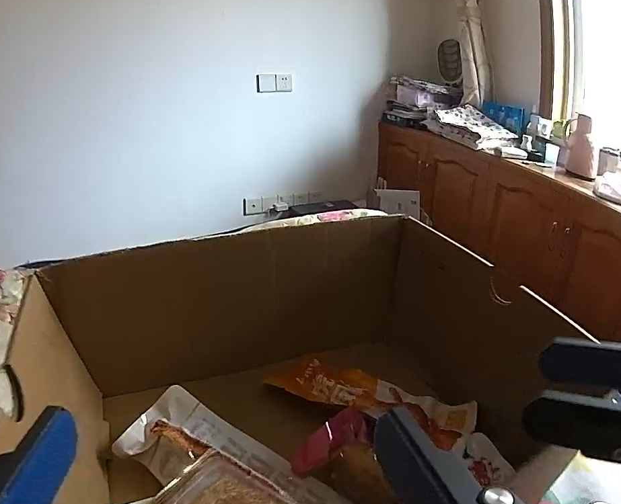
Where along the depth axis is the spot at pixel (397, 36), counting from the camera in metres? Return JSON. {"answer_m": 1.96}
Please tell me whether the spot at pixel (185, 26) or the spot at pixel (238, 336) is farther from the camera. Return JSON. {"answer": "spot at pixel (185, 26)"}
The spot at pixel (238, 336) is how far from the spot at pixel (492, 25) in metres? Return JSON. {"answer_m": 2.06}
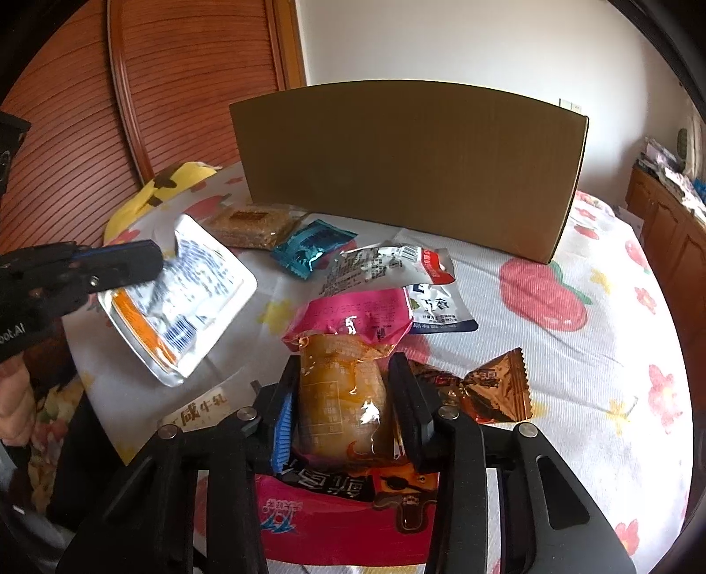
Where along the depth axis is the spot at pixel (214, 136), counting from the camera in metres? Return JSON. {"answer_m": 0.74}
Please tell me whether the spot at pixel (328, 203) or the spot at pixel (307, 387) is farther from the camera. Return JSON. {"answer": "spot at pixel (328, 203)"}
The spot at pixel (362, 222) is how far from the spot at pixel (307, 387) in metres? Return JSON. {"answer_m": 0.17}
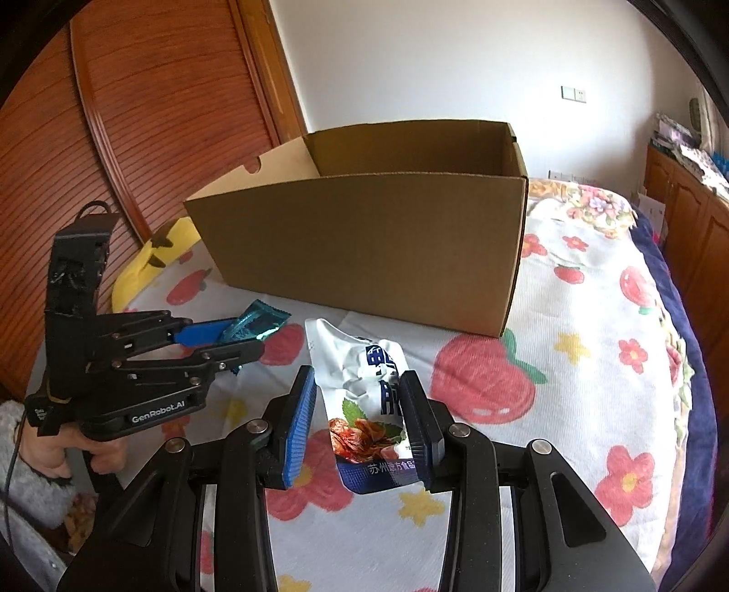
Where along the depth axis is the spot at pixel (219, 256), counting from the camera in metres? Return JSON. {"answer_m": 0.28}
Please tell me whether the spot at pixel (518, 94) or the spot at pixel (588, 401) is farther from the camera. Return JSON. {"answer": "spot at pixel (518, 94)"}
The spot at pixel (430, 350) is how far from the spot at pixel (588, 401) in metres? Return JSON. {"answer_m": 0.13}
